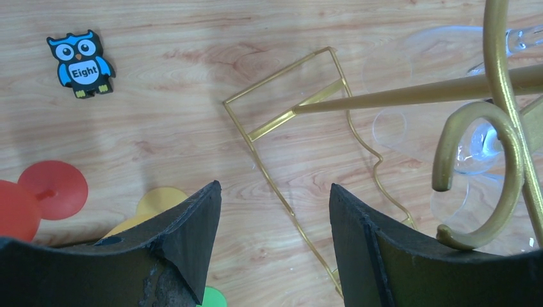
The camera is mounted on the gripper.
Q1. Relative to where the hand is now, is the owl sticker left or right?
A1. Left.

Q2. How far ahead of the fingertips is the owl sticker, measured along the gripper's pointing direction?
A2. 19 cm.

